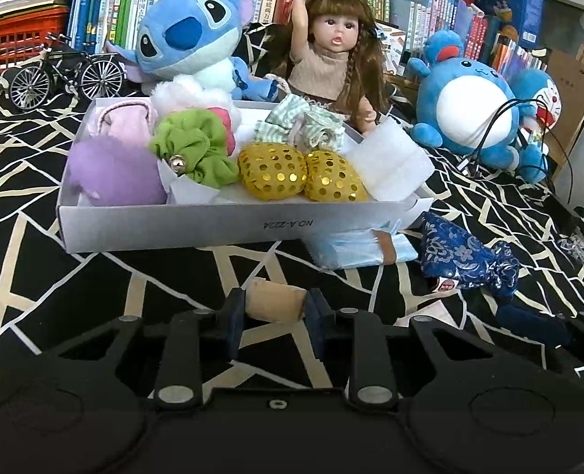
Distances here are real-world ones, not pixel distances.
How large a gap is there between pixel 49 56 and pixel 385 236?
0.484 metres

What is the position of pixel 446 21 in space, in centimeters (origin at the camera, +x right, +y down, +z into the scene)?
(35.7, -47.6, 59.1)

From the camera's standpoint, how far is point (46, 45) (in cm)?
33.0

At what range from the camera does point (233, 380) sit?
15.3 cm

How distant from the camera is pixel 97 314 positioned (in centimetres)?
15.9

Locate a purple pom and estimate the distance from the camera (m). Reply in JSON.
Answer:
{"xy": [112, 174], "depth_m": 0.202}

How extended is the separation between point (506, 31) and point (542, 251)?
24.66 inches

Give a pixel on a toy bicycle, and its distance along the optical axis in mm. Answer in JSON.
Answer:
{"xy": [62, 74], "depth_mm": 361}

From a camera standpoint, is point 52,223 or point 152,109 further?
point 152,109

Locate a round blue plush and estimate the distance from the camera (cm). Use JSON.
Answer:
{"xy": [466, 106], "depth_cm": 49.0}

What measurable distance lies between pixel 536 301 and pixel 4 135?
593 millimetres

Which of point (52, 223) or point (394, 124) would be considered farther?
point (394, 124)

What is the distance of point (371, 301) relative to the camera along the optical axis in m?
0.219

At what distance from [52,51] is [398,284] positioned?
0.518 metres

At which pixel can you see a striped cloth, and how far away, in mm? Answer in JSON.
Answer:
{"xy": [307, 129], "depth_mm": 308}

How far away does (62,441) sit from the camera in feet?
0.128

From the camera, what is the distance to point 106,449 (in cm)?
4.0

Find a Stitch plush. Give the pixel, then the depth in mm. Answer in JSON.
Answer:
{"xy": [189, 42], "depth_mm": 353}

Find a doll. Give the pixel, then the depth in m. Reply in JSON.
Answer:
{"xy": [334, 61], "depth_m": 0.458}

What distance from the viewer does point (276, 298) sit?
141mm

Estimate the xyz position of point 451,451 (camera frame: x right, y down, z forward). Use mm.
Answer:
(26, 35, 42)

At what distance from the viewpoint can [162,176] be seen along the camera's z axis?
0.742 feet

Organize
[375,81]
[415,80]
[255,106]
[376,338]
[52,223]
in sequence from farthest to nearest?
[415,80] > [375,81] > [255,106] > [52,223] > [376,338]
